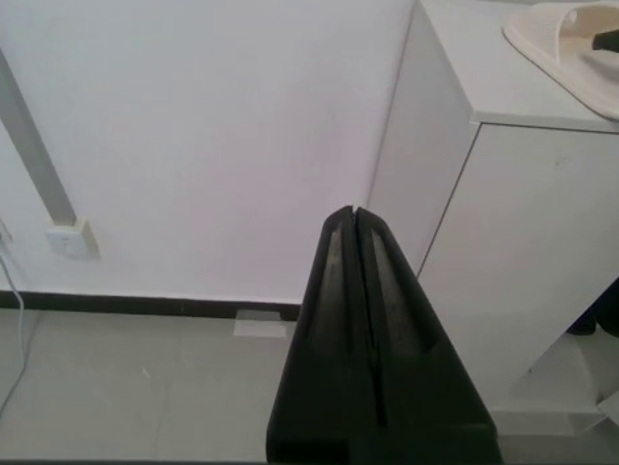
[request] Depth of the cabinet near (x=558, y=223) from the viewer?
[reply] 46.8cm.
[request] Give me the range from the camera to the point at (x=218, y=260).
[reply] 99.8cm.
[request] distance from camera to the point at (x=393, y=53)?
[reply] 64.7cm.
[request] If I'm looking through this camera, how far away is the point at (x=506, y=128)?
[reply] 37.4cm.
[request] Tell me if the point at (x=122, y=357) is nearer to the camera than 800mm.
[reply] Nope.
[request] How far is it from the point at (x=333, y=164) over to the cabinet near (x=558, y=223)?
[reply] 41.9cm.
